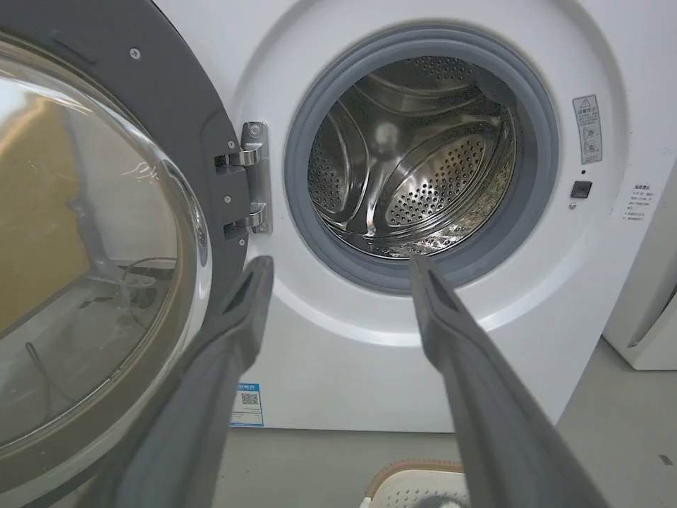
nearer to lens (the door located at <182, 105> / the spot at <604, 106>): door located at <182, 105>
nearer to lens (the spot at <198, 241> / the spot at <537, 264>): spot at <198, 241>
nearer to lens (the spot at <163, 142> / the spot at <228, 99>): spot at <163, 142>
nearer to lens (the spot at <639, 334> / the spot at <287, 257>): spot at <287, 257>
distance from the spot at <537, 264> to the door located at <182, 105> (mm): 468
